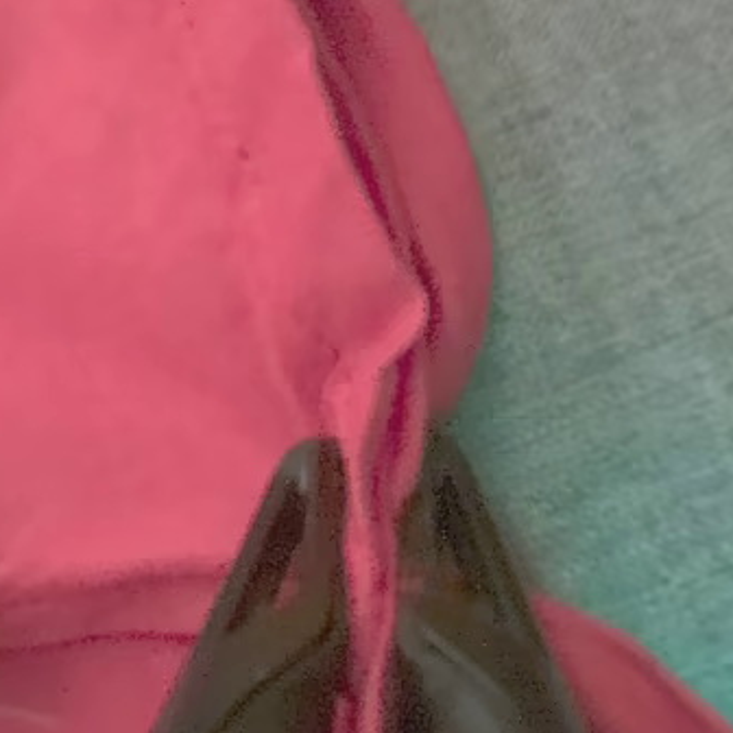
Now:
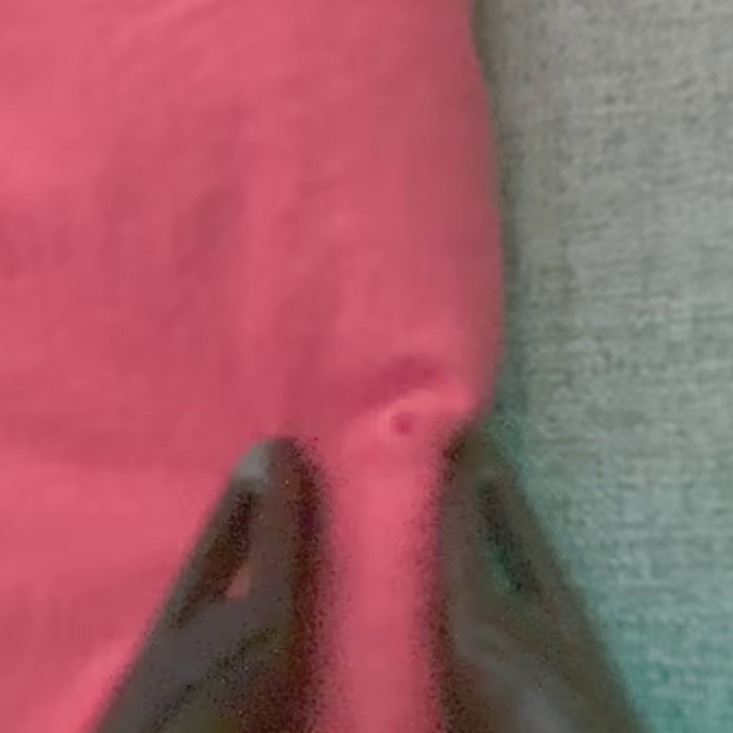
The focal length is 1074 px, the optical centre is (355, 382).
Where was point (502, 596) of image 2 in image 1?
on the gripper
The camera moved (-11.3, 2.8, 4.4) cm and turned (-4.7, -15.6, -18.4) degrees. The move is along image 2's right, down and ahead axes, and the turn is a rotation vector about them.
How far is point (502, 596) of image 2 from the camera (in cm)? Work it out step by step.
Same point in image 1: it moves with the camera, so can't triangulate
Estimated depth ~ 8.0 cm
